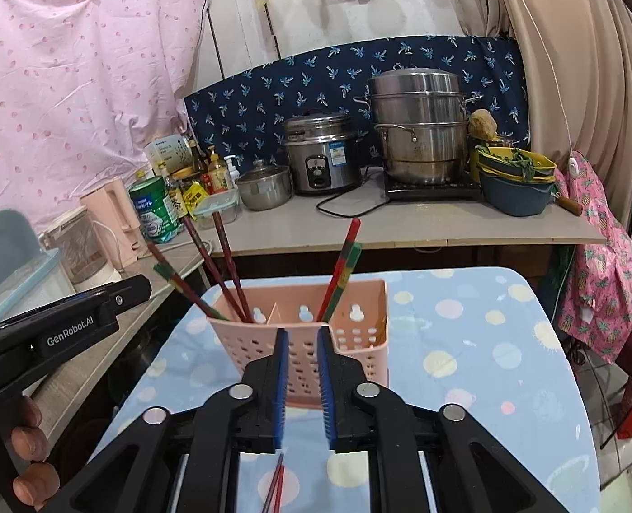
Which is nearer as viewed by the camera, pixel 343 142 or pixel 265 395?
pixel 265 395

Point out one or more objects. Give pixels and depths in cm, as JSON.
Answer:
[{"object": "pink perforated holder", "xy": [359, 340], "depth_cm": 32.2}, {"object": "blue dotted tablecloth", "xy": [481, 326], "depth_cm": 36.5}]

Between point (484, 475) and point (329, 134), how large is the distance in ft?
2.870

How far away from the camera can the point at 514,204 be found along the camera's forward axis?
0.569 m

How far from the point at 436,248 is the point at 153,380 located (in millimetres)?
655

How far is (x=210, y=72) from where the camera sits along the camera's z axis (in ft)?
3.462

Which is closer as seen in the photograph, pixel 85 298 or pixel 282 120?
pixel 85 298

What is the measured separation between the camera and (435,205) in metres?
0.712

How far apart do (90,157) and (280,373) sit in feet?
3.127

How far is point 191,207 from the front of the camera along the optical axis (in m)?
0.978

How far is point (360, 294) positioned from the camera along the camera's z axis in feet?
0.961

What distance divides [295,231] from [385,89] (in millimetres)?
457

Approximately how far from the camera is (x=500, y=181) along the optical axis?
0.563 metres

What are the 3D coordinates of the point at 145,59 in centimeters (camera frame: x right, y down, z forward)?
(-64.9, -78.7, 73.7)

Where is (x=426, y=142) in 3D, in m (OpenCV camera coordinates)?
(0.289, -0.295, 0.644)

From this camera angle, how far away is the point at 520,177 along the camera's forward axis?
1.679ft

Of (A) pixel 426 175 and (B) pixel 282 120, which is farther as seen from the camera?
(B) pixel 282 120

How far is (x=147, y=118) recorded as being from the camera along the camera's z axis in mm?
879
